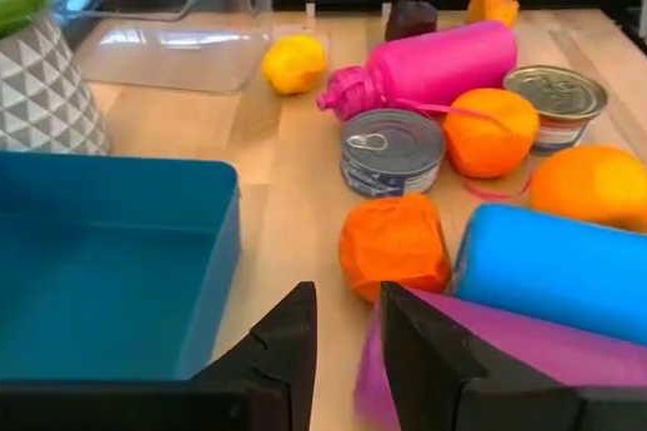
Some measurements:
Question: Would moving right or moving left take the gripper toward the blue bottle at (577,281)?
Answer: right

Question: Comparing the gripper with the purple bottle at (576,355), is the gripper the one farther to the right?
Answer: no

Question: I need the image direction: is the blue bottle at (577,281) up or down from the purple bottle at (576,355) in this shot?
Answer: up

